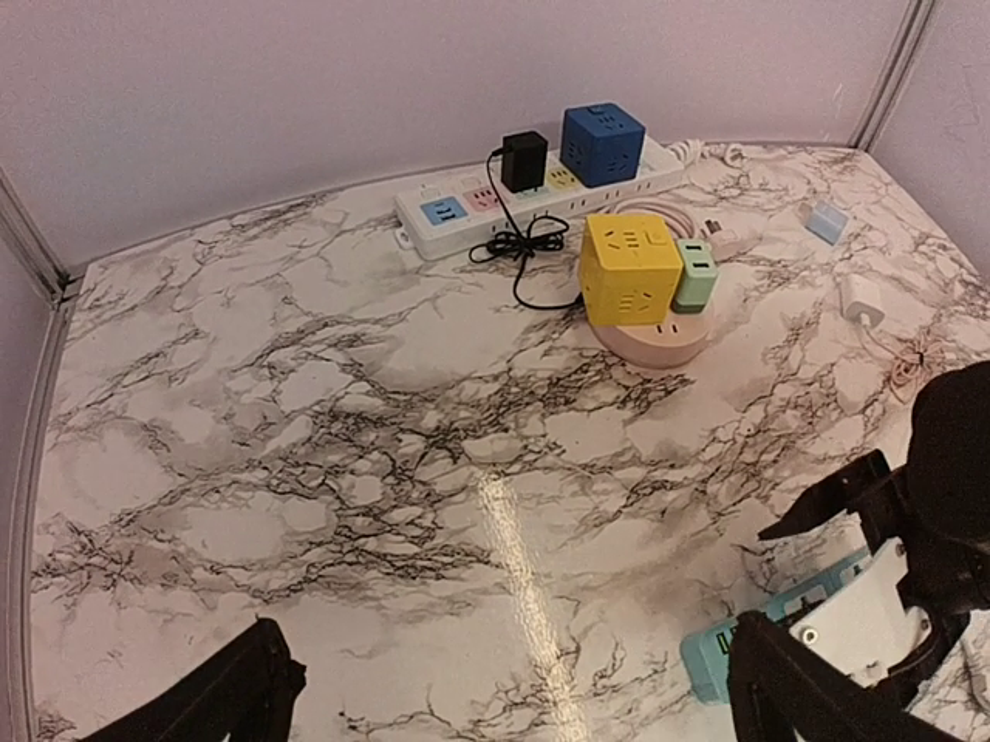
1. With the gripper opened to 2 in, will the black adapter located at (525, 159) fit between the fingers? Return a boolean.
True
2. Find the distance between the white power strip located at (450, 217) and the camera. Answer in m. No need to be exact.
0.44 m.
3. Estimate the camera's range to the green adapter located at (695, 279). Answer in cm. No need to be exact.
35 cm.
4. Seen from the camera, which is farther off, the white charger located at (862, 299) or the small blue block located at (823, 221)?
The small blue block.
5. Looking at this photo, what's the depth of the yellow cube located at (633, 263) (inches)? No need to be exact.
13 in.
